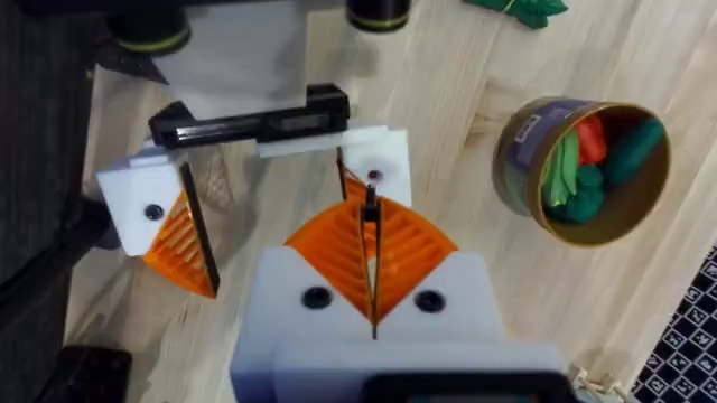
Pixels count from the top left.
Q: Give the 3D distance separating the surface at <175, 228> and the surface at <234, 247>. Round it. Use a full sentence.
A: The straight-line distance between the surface at <175, 228> and the surface at <234, 247> is 8in.
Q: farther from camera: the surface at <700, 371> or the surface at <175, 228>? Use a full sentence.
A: In this photo, of the surface at <700, 371> and the surface at <175, 228>, the more distant one is the surface at <700, 371>.
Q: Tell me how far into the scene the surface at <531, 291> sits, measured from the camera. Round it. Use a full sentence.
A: The surface at <531, 291> is at a depth of 21in.
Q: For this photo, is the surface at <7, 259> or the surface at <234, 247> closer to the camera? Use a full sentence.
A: In the depth comparison of the surface at <7, 259> and the surface at <234, 247>, the closer one is the surface at <234, 247>.
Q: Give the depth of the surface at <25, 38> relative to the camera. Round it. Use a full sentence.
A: The range from the camera to the surface at <25, 38> is 43in.
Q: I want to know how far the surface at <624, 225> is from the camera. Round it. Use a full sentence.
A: Relative to the camera, the surface at <624, 225> sits at a depth of 16in.
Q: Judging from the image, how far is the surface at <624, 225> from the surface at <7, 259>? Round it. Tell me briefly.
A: Straight-line distance, the surface at <624, 225> to the surface at <7, 259>: 64in.
